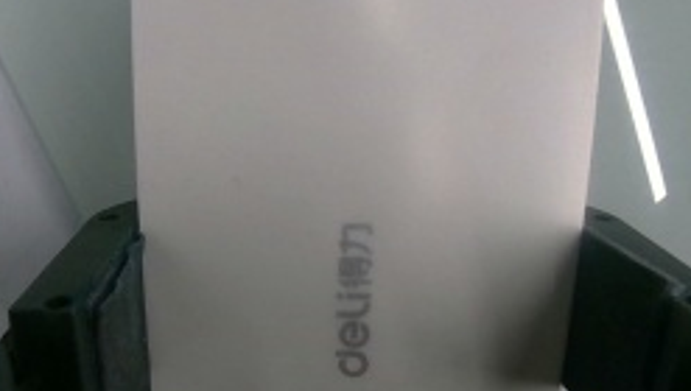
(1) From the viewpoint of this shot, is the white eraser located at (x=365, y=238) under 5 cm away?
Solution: no
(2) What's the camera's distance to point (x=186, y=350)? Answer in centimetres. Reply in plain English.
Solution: Its depth is about 8.9 cm.
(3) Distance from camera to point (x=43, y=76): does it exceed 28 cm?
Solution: no
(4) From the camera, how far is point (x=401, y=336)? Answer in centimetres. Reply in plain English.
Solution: About 9.0 cm.
